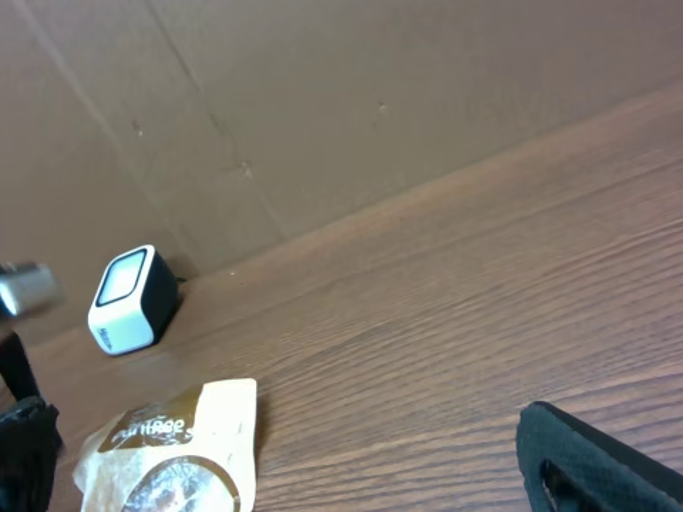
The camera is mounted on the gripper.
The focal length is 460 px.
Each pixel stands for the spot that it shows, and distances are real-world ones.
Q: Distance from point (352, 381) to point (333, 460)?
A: About 6.8 cm.
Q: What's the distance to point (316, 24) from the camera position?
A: About 51.5 cm.
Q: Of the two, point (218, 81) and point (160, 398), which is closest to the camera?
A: Point (160, 398).
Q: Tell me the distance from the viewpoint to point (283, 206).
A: About 63.1 cm.
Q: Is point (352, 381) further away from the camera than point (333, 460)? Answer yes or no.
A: Yes.
